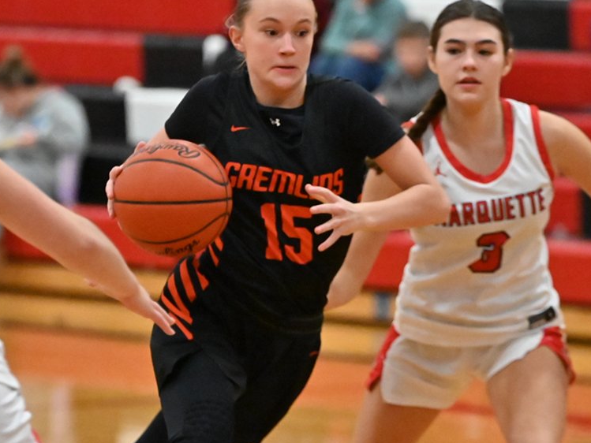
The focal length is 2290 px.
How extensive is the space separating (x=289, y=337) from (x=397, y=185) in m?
0.57

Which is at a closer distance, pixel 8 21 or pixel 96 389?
pixel 96 389

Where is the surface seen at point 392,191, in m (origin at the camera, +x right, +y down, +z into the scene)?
(0.29, -0.09, 6.87)

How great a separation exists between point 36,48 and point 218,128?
1283 cm

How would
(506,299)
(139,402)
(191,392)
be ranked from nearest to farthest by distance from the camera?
(191,392)
(506,299)
(139,402)

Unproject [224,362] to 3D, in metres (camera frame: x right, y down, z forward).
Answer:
(-0.19, 0.38, 6.15)

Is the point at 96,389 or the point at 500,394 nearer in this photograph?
the point at 500,394

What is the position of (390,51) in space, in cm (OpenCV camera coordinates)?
(63, -114, 1527)

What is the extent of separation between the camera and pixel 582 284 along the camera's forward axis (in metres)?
13.3

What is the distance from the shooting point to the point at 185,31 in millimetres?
19126

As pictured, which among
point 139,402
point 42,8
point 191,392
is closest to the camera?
point 191,392

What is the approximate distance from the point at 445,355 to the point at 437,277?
250mm

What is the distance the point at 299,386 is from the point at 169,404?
591 millimetres

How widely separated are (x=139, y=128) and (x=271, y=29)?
11.4 m

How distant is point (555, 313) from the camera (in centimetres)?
714

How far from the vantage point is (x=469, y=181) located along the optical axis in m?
7.05

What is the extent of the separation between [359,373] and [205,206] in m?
6.91

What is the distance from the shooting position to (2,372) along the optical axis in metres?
4.71

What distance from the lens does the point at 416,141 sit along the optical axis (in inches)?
285

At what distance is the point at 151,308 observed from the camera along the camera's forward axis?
5531 millimetres

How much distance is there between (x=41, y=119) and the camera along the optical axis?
15906 mm

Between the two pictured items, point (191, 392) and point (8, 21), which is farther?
point (8, 21)

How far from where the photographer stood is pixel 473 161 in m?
7.15
